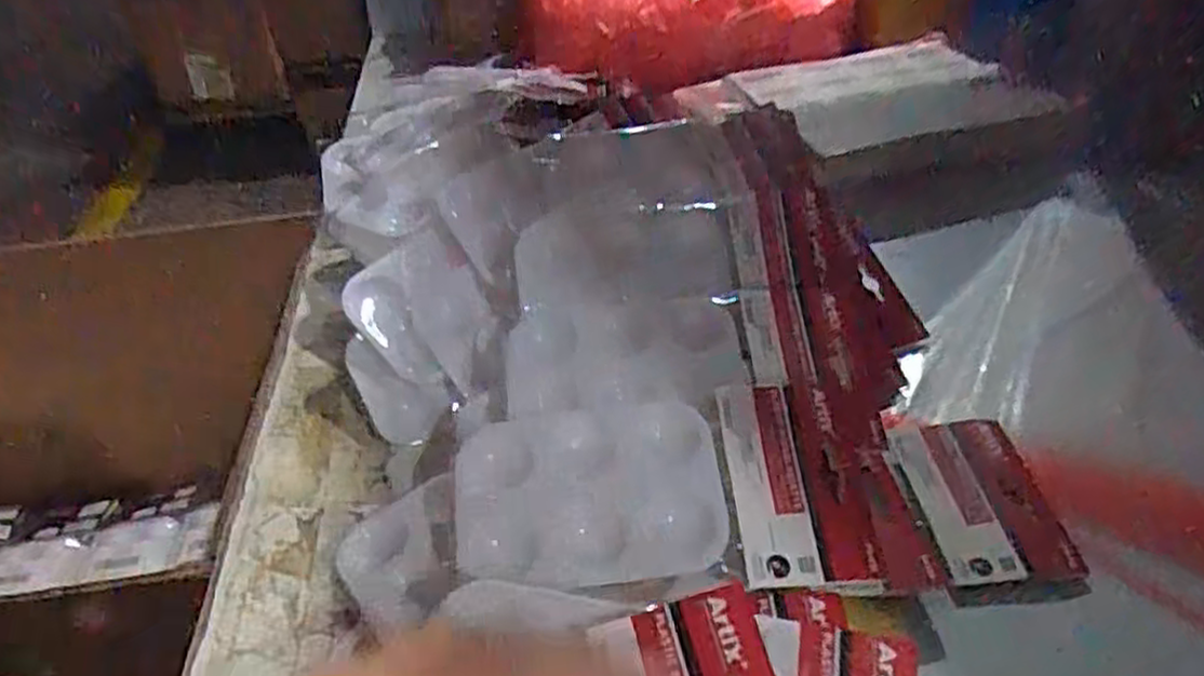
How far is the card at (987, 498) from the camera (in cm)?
41.2
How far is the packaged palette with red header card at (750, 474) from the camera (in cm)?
39.0
